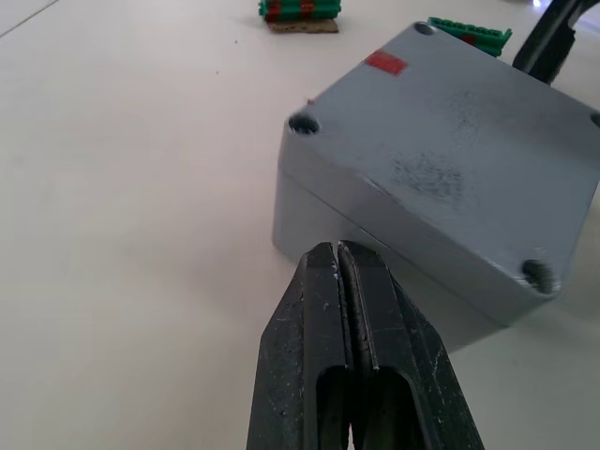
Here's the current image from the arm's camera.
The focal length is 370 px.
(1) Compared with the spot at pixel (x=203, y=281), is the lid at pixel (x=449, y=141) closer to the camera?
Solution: Yes
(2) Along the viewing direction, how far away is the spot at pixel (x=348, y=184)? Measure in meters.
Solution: Roughly 0.080m.
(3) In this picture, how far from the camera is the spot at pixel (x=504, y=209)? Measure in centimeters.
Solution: 7.9cm.
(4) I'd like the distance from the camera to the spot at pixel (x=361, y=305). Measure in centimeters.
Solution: About 7.0cm.
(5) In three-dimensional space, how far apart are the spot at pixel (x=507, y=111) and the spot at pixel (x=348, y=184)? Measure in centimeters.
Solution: Roughly 5.7cm.
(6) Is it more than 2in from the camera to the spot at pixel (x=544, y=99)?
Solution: Yes
